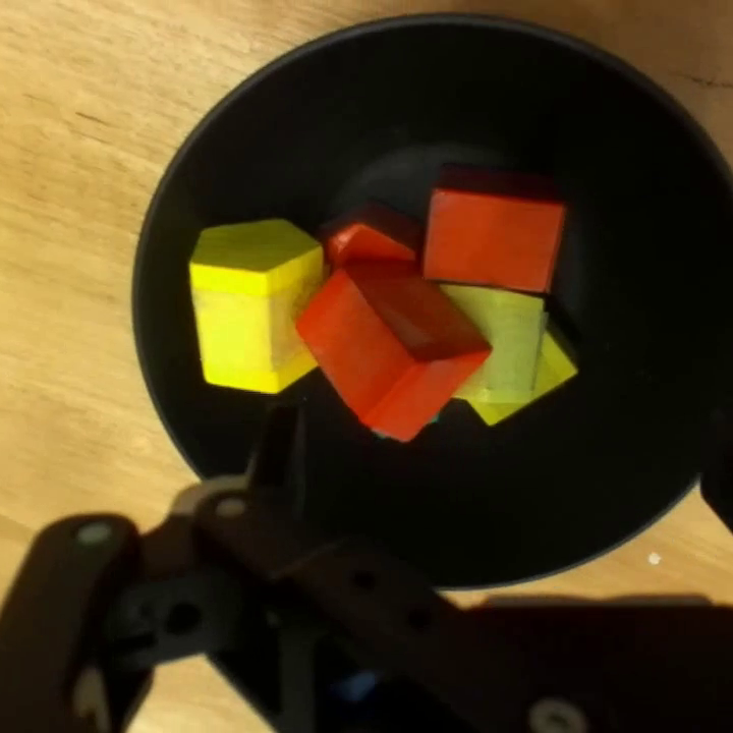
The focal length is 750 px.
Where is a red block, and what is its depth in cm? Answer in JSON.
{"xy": [399, 347], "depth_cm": 19.4}
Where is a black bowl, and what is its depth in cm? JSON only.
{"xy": [408, 95], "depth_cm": 21.8}
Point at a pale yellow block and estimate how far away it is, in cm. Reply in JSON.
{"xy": [508, 314], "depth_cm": 22.4}
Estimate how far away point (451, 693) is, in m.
0.071
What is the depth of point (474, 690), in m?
0.071
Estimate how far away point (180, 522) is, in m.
0.117
